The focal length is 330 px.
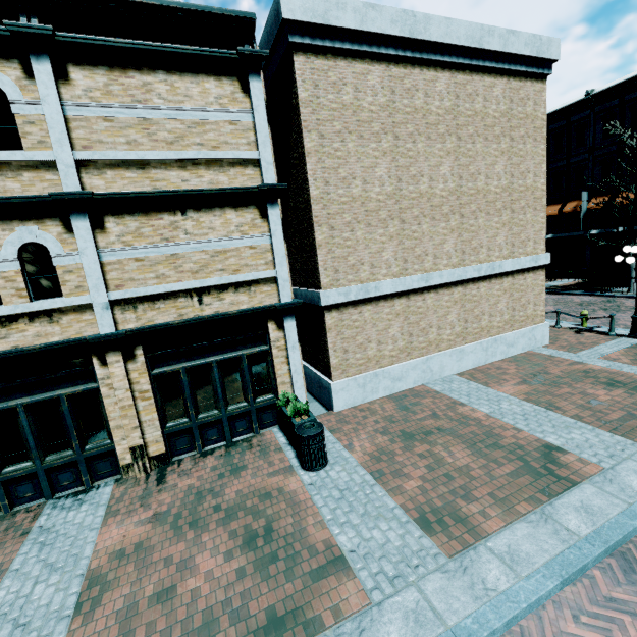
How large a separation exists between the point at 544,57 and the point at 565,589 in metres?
14.2

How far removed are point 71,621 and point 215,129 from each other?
29.4 ft

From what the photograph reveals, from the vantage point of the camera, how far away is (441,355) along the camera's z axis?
10.7 meters

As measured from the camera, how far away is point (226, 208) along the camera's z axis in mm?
7658

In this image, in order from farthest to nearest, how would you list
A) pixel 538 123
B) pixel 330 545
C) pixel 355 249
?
pixel 538 123
pixel 355 249
pixel 330 545

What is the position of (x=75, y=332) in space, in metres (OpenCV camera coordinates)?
(-5.09, 0.30, 6.82)

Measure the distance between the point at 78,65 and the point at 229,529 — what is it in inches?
360

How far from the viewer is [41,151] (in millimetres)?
6173

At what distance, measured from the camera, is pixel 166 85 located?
6884 mm

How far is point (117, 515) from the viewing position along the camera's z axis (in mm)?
6377

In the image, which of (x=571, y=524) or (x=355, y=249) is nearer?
(x=571, y=524)

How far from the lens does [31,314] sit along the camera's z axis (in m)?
6.49

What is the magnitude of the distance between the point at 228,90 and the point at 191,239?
3460 millimetres

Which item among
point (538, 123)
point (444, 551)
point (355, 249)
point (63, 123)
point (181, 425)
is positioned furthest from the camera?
point (538, 123)

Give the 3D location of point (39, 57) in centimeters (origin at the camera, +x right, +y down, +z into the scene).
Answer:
(-511, -477, 594)

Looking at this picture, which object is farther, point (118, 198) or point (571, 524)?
point (118, 198)

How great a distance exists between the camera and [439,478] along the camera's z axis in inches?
248

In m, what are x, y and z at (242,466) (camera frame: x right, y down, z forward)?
(-1.75, 3.38, 7.45)

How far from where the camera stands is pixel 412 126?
9350 millimetres

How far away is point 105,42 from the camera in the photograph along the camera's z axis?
626 cm

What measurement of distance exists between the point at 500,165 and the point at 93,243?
11963 mm

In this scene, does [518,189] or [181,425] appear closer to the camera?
[181,425]

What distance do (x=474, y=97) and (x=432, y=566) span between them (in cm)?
1208
